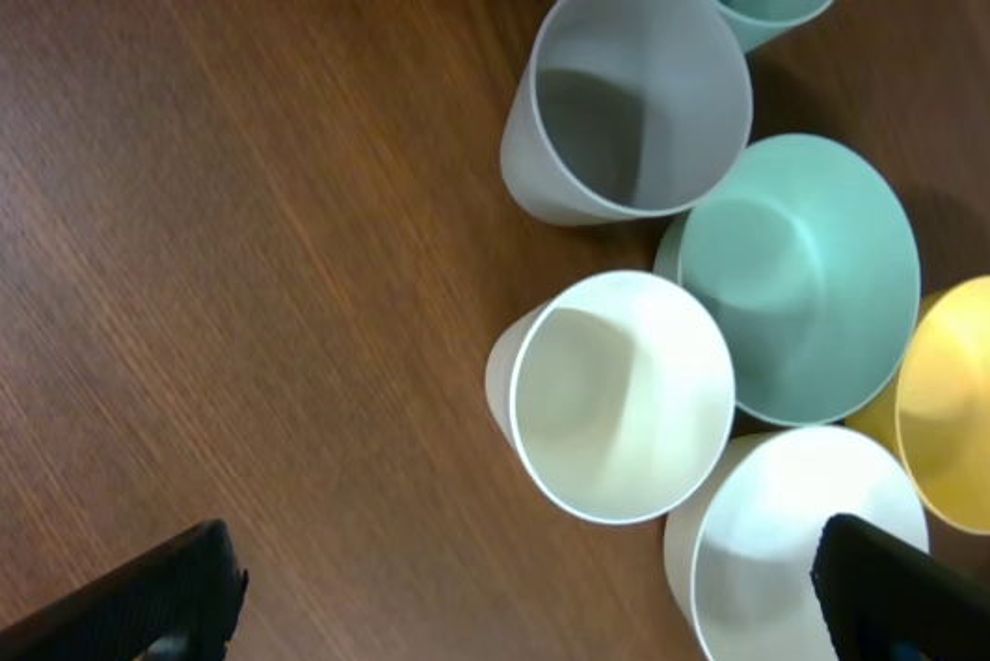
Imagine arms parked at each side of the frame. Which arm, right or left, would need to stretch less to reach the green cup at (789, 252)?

right

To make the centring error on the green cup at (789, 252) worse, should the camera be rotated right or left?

left

